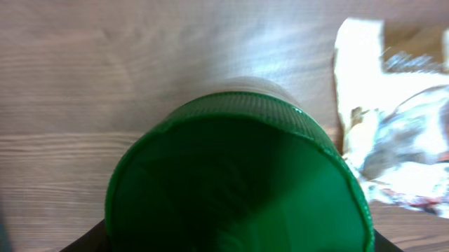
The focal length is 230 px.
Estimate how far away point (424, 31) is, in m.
0.268
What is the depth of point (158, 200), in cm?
7.1
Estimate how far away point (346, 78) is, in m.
0.266
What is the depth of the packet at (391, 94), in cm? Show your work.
True span: about 21.5 cm
Edge pixels: (391, 23), (391, 203)
Apparent span = 203 - 23 = 180 px
Depth = focal length * true span / apparent span = 230 * 21.5 / 180 = 27.5 cm
